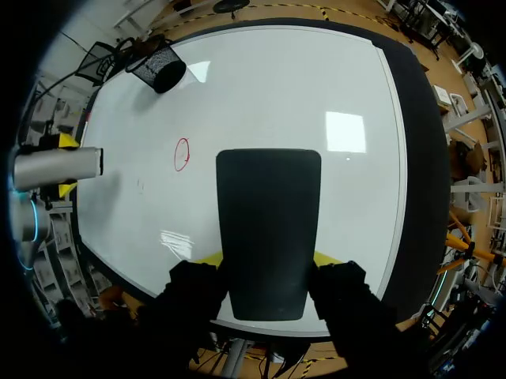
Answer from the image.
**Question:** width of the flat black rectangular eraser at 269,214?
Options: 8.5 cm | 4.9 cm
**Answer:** 4.9 cm

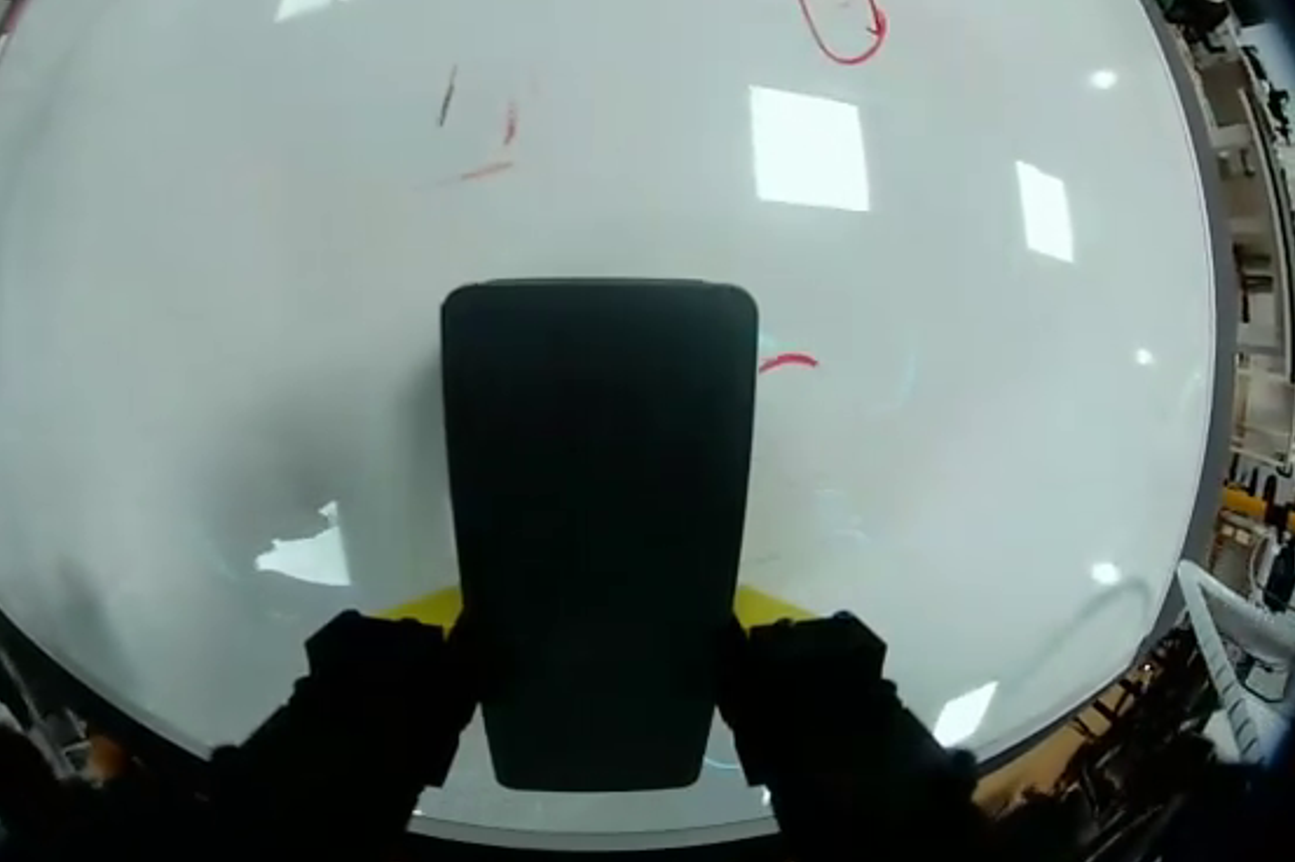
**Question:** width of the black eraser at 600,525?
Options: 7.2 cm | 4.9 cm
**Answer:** 4.9 cm

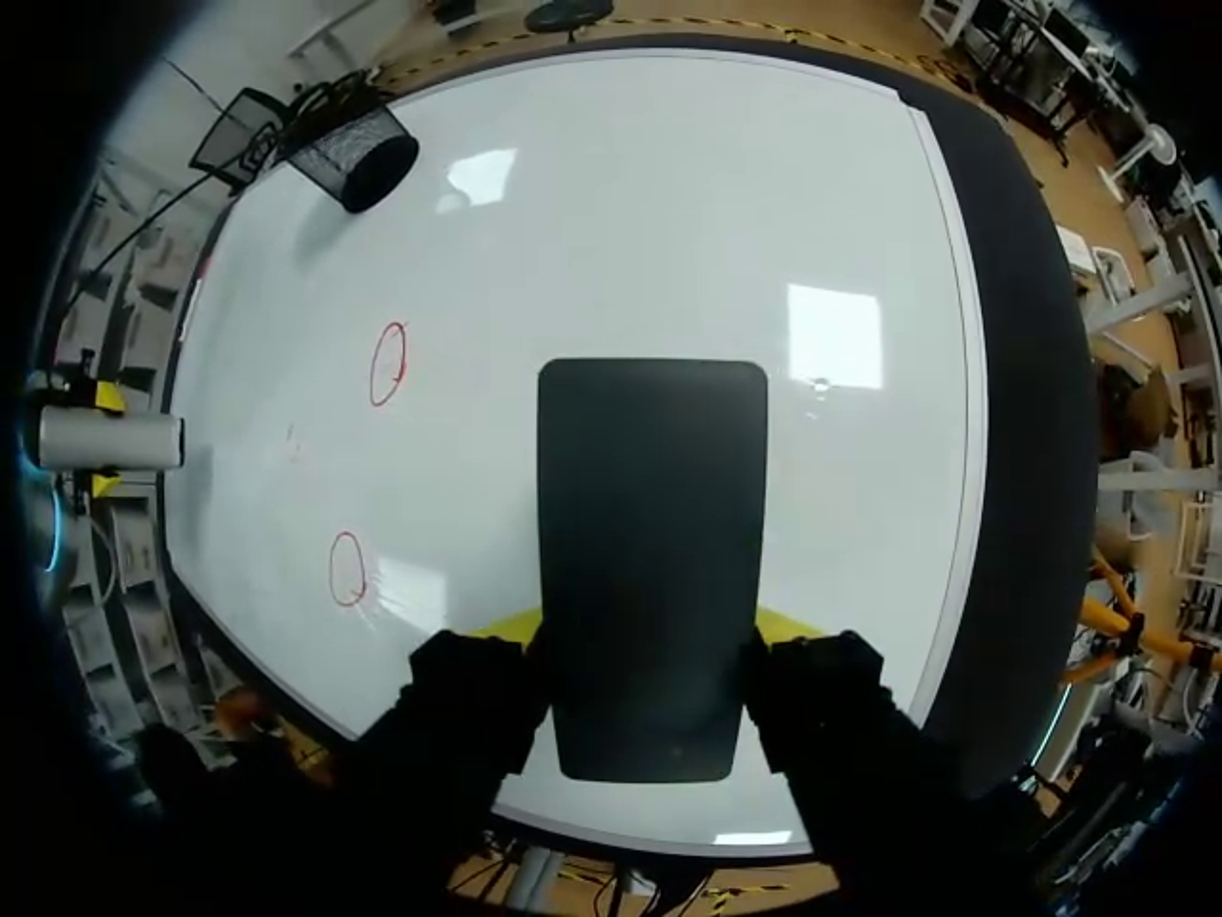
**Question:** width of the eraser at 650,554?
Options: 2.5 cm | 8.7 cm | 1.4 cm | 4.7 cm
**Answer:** 4.7 cm

